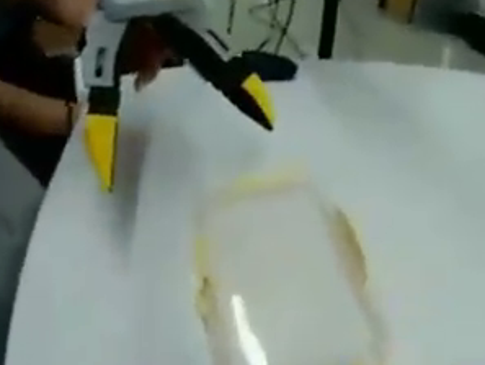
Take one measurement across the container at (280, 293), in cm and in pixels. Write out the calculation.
True size: about 11.4 cm
Edges: (203, 323), (369, 285)
Size in the image = sqrt((369 - 203)^2 + (323 - 285)^2) = 170 px
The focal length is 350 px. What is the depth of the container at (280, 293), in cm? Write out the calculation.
Distance from the camera = focal length * true size / size in the image = 350 * 11.4 / 170 = 23.5 cm
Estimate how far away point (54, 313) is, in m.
0.192
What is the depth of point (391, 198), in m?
0.303
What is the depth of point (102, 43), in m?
0.195
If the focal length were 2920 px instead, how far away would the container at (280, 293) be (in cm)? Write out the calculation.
Distance from the camera = focal length * true size / size in the image = 2920 * 11.4 / 170 = 195.8 cm
